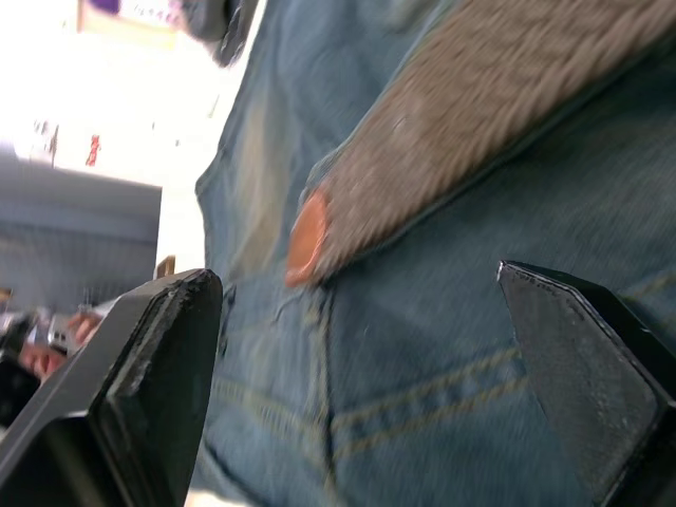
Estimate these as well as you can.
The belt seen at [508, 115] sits 0.095 metres from the camera.
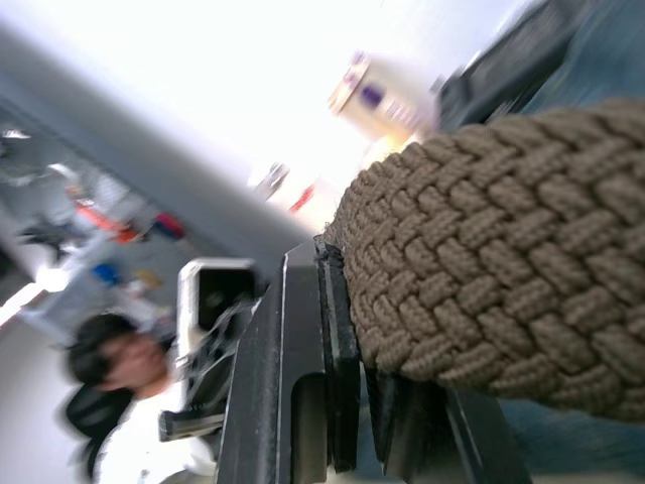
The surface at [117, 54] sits 0.841 metres from the camera.
